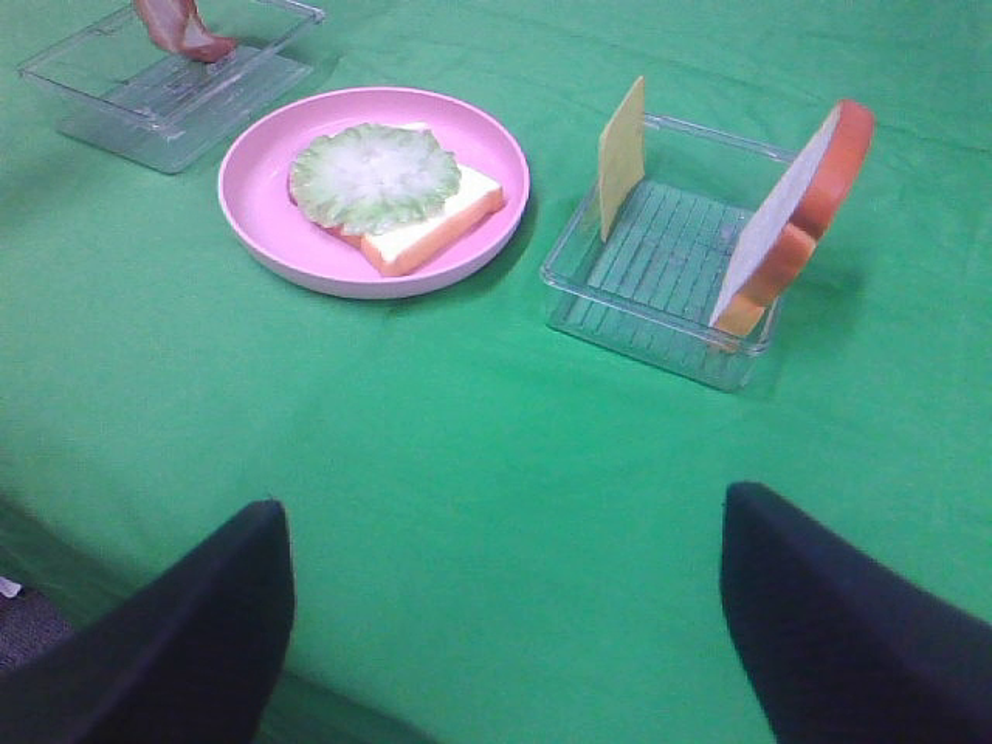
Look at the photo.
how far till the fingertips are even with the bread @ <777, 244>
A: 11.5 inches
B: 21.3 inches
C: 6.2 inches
A
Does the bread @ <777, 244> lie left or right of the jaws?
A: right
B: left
A
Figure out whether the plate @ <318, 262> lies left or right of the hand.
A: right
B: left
B
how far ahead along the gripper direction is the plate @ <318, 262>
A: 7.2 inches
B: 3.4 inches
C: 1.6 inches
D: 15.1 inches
D
